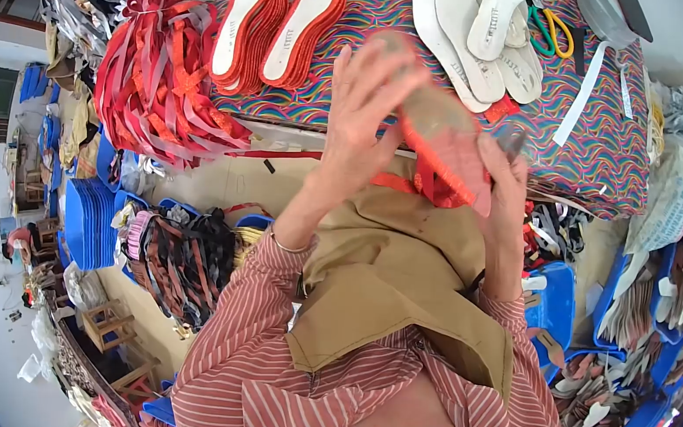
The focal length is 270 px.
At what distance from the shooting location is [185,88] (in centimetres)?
42.7

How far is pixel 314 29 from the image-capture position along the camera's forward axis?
13.95 inches

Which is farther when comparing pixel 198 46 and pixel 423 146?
pixel 198 46

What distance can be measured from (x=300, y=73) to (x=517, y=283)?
444 mm

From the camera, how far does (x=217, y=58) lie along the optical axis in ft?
1.075

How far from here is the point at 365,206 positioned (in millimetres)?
480

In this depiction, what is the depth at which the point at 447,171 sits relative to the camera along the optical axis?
22.6 centimetres

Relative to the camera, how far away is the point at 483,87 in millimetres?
327

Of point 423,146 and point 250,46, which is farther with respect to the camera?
point 250,46

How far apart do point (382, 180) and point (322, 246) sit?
17.0 centimetres

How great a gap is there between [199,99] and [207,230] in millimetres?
755

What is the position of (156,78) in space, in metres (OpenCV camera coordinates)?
(-0.381, -0.266, 0.400)

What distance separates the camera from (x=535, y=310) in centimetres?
97.9

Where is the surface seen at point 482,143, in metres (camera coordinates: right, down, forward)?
(0.133, -0.063, 0.223)

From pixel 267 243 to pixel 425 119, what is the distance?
9.54 inches

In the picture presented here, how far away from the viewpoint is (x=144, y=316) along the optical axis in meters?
1.737

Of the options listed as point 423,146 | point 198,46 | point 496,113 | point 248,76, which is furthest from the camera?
point 198,46

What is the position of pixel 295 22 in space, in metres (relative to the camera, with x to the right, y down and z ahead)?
(-0.074, -0.300, 0.343)

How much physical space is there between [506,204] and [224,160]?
1311mm

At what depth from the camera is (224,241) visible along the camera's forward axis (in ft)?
3.269

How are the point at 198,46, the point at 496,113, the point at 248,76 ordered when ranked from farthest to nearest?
the point at 198,46 → the point at 248,76 → the point at 496,113

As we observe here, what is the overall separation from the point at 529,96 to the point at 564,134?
0.093 metres
